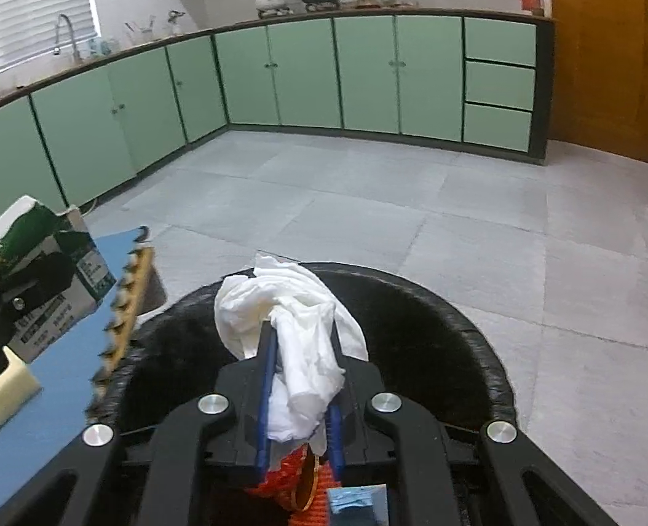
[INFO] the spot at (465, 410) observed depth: 0.29 meters.
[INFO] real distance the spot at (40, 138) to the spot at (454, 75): 2.12 meters.
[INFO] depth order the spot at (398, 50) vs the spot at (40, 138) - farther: The spot at (398, 50).
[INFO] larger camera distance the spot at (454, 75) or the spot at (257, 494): The spot at (454, 75).
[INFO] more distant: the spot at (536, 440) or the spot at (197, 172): The spot at (197, 172).
